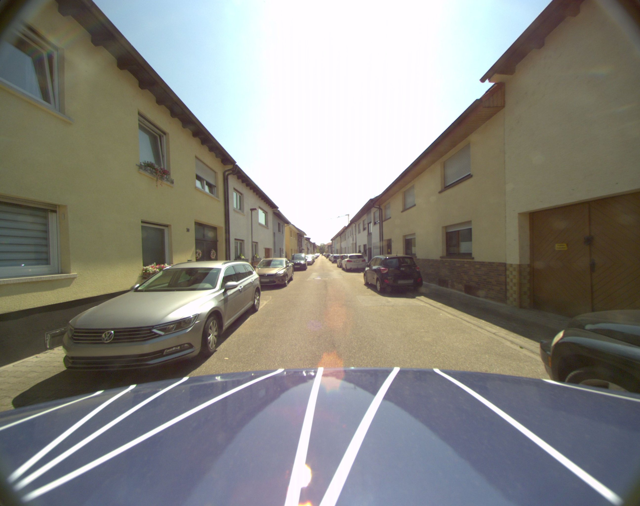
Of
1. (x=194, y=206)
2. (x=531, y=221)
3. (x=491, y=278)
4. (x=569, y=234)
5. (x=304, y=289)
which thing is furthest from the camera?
(x=304, y=289)

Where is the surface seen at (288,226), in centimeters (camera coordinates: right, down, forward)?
(-463, -404, 3190)

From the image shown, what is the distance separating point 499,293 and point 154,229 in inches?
396

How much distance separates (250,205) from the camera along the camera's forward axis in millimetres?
14948

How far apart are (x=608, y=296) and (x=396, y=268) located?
5352mm

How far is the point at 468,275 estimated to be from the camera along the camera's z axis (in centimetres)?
774

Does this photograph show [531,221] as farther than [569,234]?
Yes

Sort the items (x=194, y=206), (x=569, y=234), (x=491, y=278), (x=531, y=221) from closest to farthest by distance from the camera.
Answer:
(x=569, y=234) → (x=531, y=221) → (x=491, y=278) → (x=194, y=206)

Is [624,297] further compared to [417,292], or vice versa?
[417,292]

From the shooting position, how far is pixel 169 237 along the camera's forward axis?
701 cm

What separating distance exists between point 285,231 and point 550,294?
94.3 feet

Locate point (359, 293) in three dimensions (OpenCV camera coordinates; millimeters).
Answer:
(1614, 1591, 9373)

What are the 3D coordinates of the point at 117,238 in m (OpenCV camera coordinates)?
(-4.73, -0.39, 5.21)

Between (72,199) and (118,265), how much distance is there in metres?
1.60

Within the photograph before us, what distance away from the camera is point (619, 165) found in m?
3.78

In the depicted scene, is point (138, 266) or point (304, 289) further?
point (304, 289)

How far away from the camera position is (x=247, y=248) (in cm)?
1424

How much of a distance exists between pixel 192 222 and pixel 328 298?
18.7 feet

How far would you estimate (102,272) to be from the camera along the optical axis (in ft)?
15.8

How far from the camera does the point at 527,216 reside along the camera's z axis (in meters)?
5.51

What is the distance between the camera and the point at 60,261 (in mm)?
4106

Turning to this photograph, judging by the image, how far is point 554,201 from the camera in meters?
4.85

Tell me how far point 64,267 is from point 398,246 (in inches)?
571
